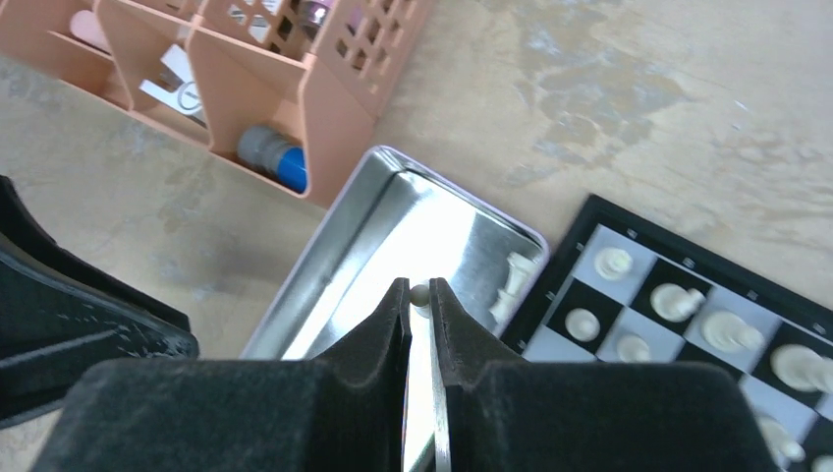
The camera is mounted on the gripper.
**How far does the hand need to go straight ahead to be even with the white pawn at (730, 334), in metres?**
Roughly 0.014m ahead of the tips.

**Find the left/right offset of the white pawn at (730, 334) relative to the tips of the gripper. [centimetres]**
Close to 15.3cm right.

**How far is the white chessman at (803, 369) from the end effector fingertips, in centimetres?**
It measures 19.2cm.

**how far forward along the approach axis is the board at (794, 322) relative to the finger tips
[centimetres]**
1.8cm in the pointing direction.

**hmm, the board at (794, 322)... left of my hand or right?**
Right, I think.

